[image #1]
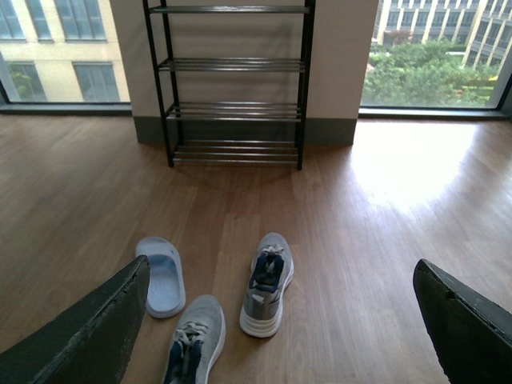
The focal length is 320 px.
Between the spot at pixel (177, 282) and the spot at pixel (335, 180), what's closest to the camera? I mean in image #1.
spot at pixel (177, 282)

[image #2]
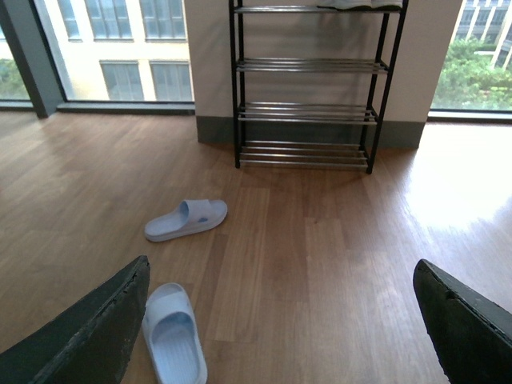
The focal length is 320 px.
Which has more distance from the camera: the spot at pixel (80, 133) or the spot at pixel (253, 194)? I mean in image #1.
spot at pixel (80, 133)

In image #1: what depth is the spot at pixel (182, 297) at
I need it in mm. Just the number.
675

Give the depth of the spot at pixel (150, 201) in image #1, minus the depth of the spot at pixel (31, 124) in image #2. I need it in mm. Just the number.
-581

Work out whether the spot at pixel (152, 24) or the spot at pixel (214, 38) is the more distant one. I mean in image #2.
spot at pixel (152, 24)

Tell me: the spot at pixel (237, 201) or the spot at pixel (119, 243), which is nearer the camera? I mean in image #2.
spot at pixel (119, 243)

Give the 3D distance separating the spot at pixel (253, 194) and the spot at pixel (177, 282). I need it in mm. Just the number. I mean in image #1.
422

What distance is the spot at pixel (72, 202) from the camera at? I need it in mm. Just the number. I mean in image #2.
1015

